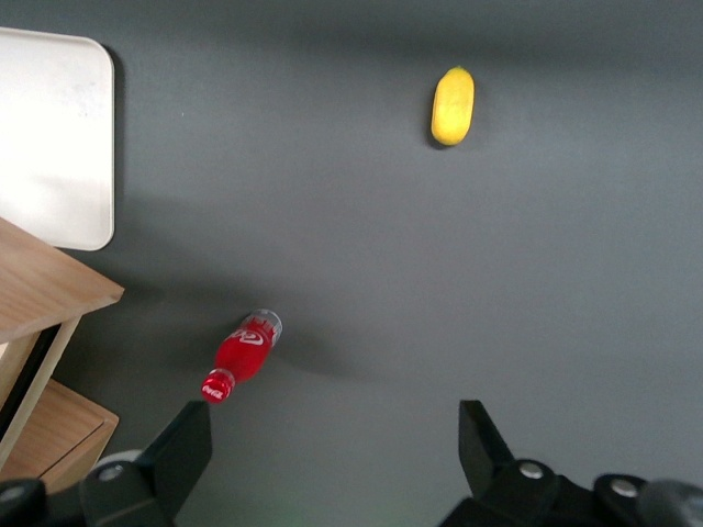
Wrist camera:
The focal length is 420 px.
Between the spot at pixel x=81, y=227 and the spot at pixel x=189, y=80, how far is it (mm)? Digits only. 248
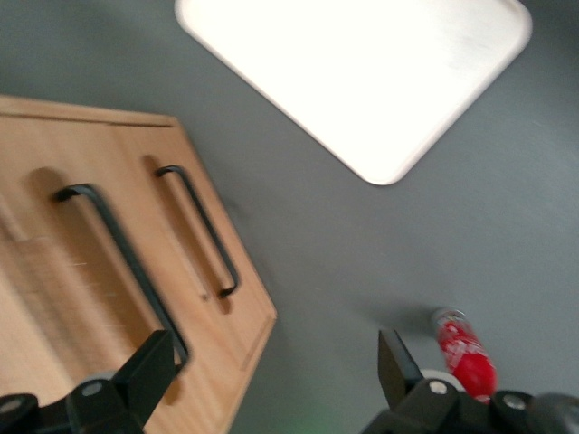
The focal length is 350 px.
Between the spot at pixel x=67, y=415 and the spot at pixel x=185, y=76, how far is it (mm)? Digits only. 483
